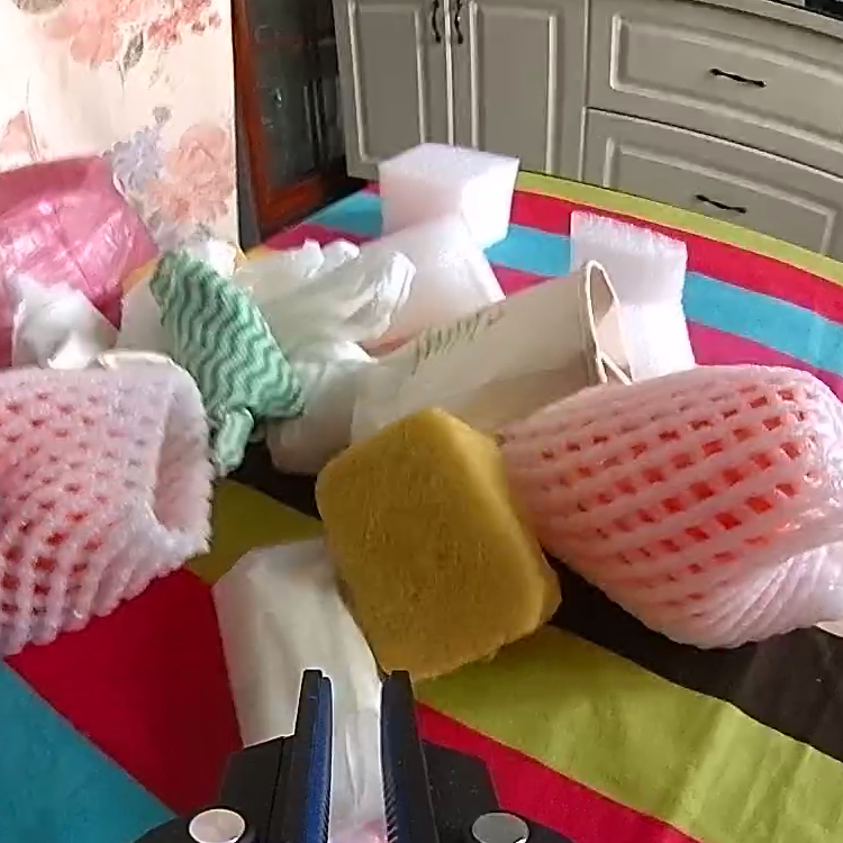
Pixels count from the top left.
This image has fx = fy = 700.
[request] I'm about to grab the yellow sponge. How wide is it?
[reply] I'd put it at 0.052 m.
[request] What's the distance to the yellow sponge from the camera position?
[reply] About 0.181 m from the camera.
